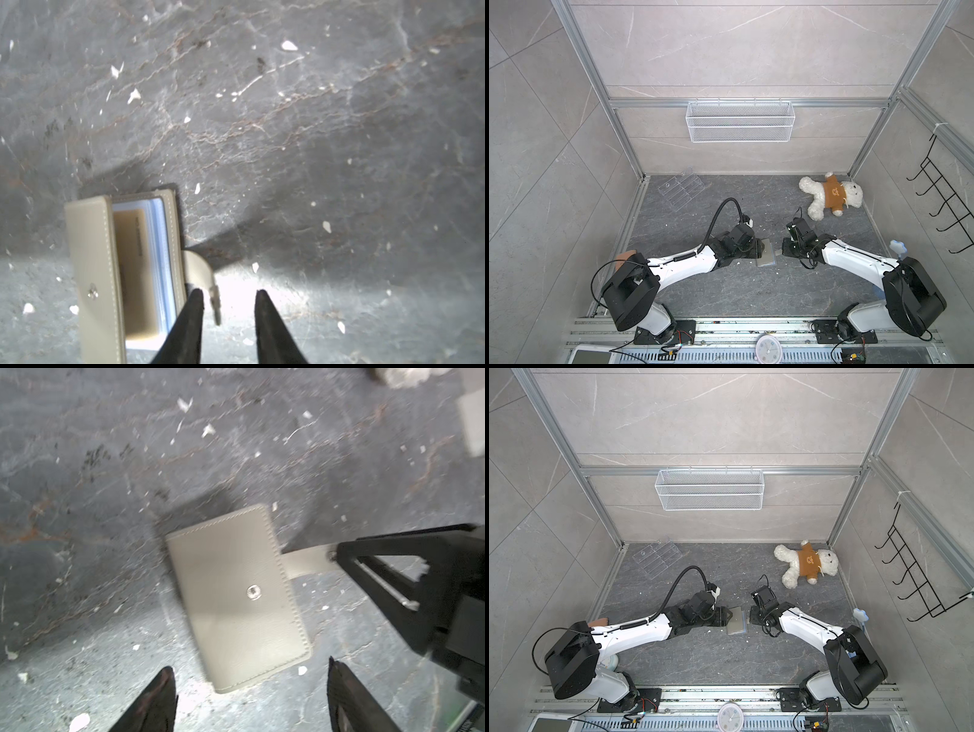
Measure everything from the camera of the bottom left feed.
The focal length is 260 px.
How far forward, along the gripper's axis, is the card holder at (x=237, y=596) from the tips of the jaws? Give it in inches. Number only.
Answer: 2.9
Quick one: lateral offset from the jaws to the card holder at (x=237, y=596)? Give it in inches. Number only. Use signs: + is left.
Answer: 0.4
